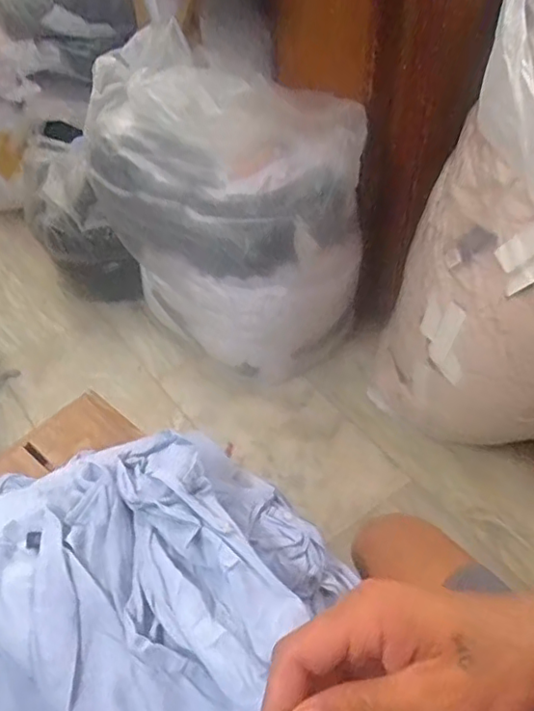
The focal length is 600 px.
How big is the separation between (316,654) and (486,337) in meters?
0.918

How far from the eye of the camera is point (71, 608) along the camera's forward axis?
20.12 inches

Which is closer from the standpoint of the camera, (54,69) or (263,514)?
(263,514)

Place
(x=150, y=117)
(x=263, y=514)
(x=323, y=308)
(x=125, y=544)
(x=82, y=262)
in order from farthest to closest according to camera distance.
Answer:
1. (x=82, y=262)
2. (x=323, y=308)
3. (x=150, y=117)
4. (x=263, y=514)
5. (x=125, y=544)

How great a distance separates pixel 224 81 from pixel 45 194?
0.616 metres

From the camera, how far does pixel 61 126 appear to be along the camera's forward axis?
1.574 meters

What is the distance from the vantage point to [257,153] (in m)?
1.142

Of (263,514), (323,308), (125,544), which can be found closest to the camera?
(125,544)

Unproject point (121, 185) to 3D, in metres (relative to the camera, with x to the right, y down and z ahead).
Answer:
(-0.298, -0.349, 1.241)

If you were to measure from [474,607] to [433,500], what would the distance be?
1.035m

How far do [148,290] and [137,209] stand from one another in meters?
0.301

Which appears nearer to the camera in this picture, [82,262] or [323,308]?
[323,308]

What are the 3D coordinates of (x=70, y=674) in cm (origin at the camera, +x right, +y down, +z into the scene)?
(-16.0, 26.1, 48.2)

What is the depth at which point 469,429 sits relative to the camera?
1196mm

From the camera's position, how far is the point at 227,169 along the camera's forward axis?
3.808ft

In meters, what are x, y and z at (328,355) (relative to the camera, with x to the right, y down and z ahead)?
(0.155, -0.001, 1.507)

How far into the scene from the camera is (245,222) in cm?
118.6

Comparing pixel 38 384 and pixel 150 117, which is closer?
pixel 150 117

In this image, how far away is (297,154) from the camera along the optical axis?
1.144 metres

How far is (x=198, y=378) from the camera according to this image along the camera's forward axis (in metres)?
1.469

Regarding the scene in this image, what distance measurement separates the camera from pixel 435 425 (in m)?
1.264

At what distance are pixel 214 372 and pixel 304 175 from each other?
0.538 meters

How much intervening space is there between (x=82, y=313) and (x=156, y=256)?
0.403 metres
